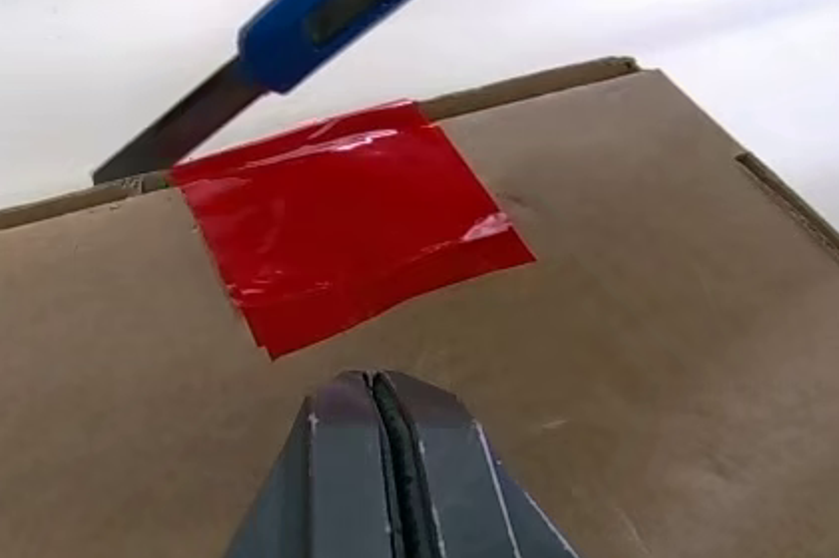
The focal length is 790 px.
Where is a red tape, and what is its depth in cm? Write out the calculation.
Position in the image: (331, 220)
Opposite edges: (218, 265), (469, 169)
Span in pixels = √((469 − 218)² + (265 − 169)²) = 269 px
Real span ≈ 4.5 cm
Distance from the camera = focal length × real span / span in pixels = 790 × 4.5 / 269 = 13.2 cm
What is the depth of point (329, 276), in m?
0.121
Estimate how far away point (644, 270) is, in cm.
12.7
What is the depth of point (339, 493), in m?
0.070
